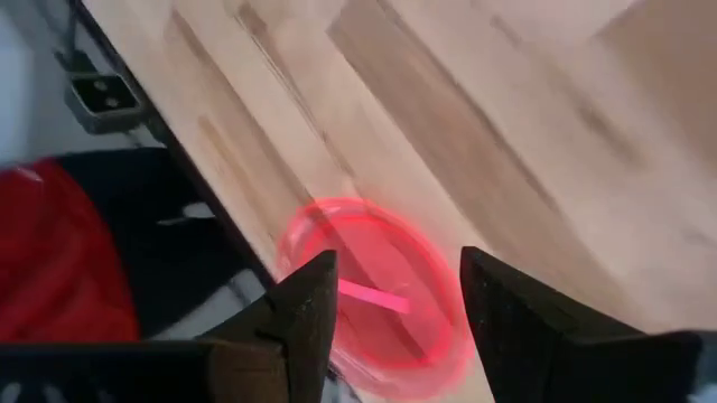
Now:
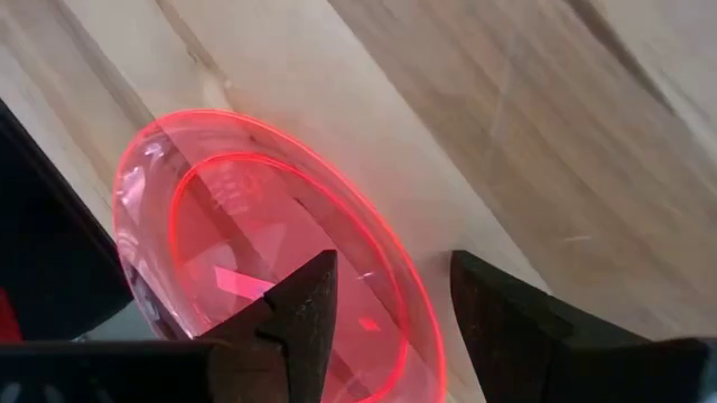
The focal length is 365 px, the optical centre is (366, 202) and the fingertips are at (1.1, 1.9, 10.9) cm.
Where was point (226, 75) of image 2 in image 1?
[357, 177]
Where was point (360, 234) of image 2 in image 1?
[424, 259]
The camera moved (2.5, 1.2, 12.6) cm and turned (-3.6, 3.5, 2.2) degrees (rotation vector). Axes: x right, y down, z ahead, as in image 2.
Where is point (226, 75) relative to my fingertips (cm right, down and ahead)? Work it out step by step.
Match in image 1: (357, 177)
Lens distortion: small
Without the rotation = (357, 177) rotated by (3.6, -3.5, -2.2) degrees = (333, 154)
Parallax in x = 333 - 226 = 107 px
Pixels from centre = 333 - 366 = -33 px
Depth = (focal length · move right - pixels from centre · move ahead) / parallax = (365 · 2.5 - (-33) · 12.6) / 107 = (912.5 - (-415.8)) / 107 = 1328.3 / 107 = 12.4 cm
Right of the camera = (x - centre x) · depth / focal length = (226 - 366) · 12.4 / 365 = -4.8 cm
Down from the camera = (y - centre y) · depth / focal length = (75 - 202) · 12.4 / 365 = -4.3 cm
From the fingertips = (right, down, depth) - fingertips = (-4.8, -4.3, 12.4) - (1.1, 1.9, 10.9) = (-5.9, -6.2, 1.5) cm
Would closing now pinch that exact spot? no
